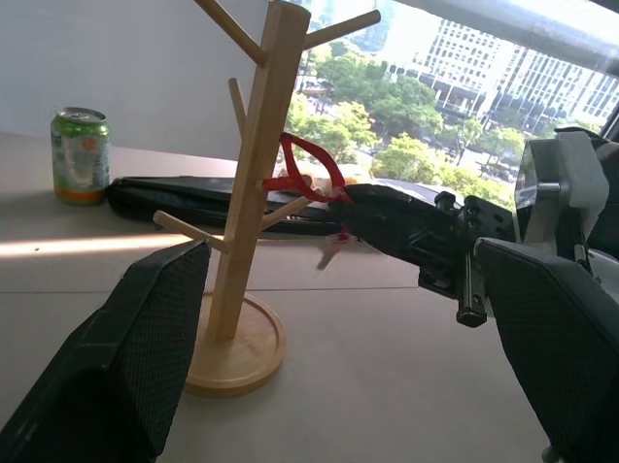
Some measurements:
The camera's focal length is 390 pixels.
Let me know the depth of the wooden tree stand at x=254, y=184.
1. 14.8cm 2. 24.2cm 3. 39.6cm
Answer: 2.
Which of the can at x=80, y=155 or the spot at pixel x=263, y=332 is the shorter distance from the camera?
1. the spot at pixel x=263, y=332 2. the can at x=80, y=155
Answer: 1.
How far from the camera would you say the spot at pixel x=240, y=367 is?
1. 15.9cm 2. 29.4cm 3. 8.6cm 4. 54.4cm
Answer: 2.
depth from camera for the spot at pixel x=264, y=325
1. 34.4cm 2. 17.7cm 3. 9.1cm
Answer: 1.
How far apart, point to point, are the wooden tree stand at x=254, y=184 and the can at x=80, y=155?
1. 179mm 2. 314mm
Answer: 2.
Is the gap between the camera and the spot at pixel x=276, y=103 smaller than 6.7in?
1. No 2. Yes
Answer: 1.
